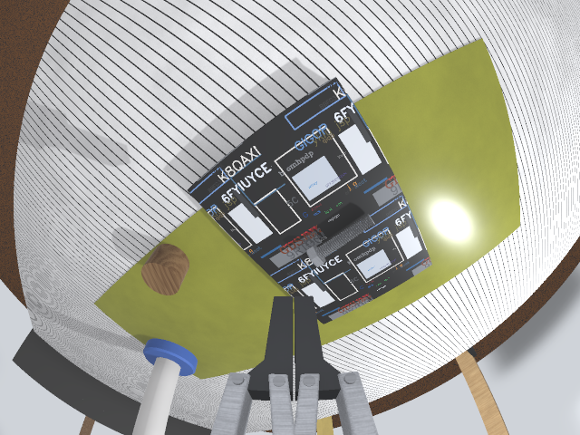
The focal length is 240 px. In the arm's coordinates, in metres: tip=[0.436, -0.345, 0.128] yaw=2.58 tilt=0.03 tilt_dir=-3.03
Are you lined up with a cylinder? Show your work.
Cylinder: pixel (166, 269)
Where the gripper would land: (290, 231)
Gap right in the picture ≈ -0.107 m
Gap up in the picture ≈ -0.029 m
Picture right, in the arm's axes = (cos(yaw), sin(yaw)) = (cos(2.58), sin(2.58)) = (-0.846, 0.533)
Picture up, in the arm's axes = (-sin(yaw), cos(yaw)) = (-0.533, -0.846)
Move = gap right · picture right + gap up · picture up = -0.107 · (-0.846, 0.533) + (-0.029) · (-0.533, -0.846) = (0.106, -0.032) m
New position = tip + move = (0.436, -0.345) + (0.106, -0.032) = (0.542, -0.377) m
Length of the move = √(0.106² + (-0.032)²) = 0.111 m
Lined up (within 0.02 m)? 0.111 ≥ 0.02, so no
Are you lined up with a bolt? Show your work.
Bolt: pixel (337, 241)
Where the gripper would land: (290, 231)
Gap right in the picture ≈ 0.035 m
Gap up in the picture ≈ -0.003 m
Picture right, in the arm's axes = (cos(yaw), sin(yaw)) = (cos(2.58), sin(2.58)) = (-0.846, 0.533)
Picture up, in the arm's axes = (-sin(yaw), cos(yaw)) = (-0.533, -0.846)
Move = gap right · picture right + gap up · picture up = 0.035 · (-0.846, 0.533) + (-0.003) · (-0.533, -0.846) = (-0.028, 0.021) m
New position = tip + move = (0.436, -0.345) + (-0.028, 0.021) = (0.408, -0.324) m
Length of the move = √((-0.028)² + 0.021²) = 0.035 m
Lined up (within 0.02 m)? 0.035 ≥ 0.02, so no
